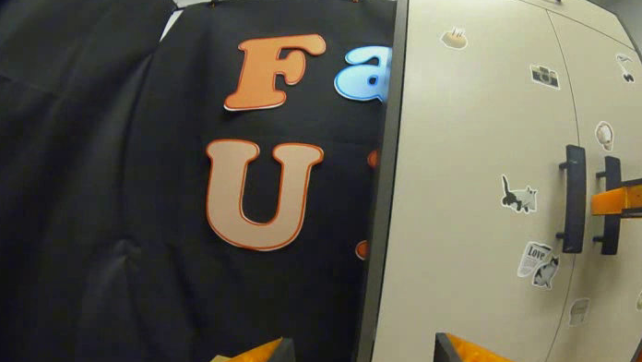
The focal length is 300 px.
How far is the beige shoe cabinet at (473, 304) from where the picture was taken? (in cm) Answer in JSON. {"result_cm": 27.7}
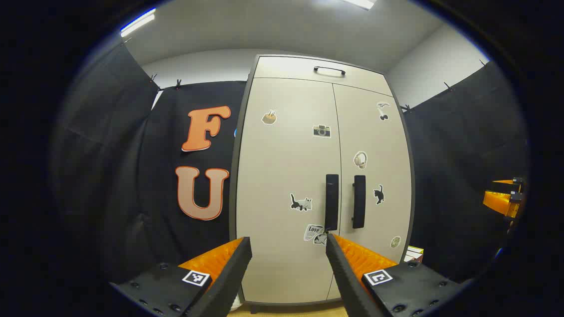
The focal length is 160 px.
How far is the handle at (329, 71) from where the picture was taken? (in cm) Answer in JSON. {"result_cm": 49.5}
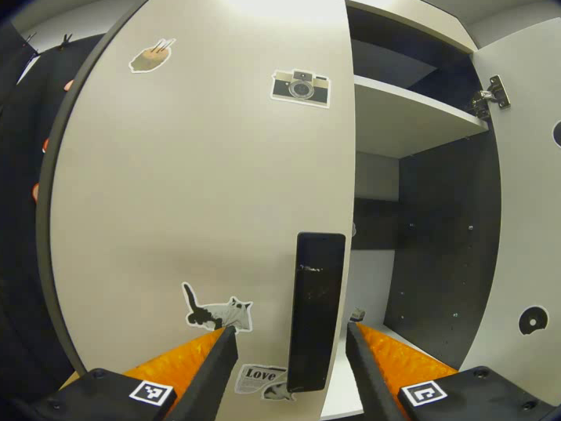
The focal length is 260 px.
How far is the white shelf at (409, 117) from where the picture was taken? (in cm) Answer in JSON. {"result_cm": 29.5}
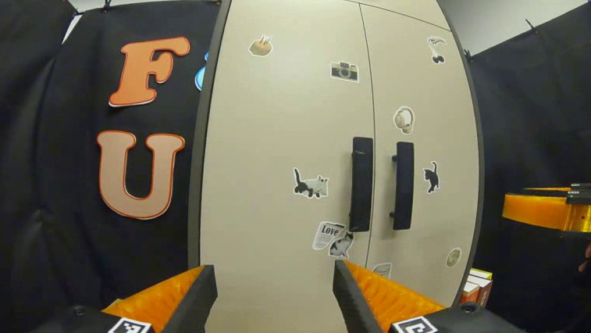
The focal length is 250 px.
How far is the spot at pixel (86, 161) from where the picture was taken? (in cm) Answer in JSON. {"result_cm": 63.9}
